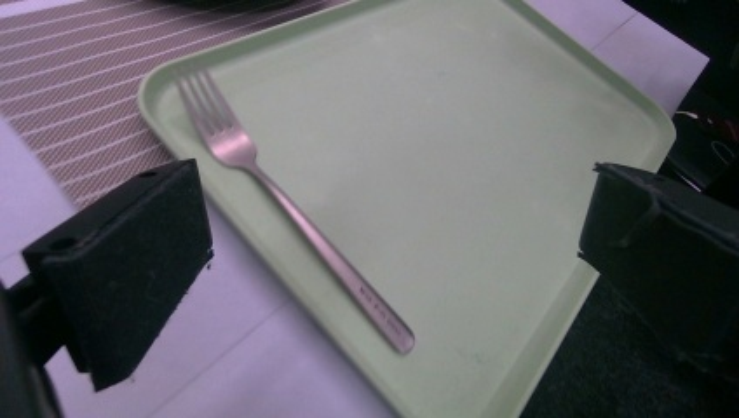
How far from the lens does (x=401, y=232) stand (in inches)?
8.66

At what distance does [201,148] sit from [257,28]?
0.390 ft

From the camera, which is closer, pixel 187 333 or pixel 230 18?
pixel 187 333

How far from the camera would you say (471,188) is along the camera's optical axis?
0.25 meters

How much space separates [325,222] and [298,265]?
30 mm

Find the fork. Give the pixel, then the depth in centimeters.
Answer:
(297,216), 20.5 centimeters

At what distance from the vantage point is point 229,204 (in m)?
0.19

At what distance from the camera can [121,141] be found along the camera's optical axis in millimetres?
202

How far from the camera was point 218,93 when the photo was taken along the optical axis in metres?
0.23

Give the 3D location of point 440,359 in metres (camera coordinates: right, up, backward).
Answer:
(0.035, -0.075, -0.188)

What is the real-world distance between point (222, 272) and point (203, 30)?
0.585 ft

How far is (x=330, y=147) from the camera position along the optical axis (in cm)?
23.7

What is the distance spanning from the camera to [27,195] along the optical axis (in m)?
0.17

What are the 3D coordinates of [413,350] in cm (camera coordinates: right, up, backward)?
(2.2, -7.0, -18.7)

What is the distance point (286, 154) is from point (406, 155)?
0.08 m

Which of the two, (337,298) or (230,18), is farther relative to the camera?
(230,18)

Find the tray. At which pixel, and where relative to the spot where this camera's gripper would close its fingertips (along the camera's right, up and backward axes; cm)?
(471,112), offset (7.4, 7.1, -18.5)

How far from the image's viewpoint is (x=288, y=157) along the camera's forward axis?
0.737ft
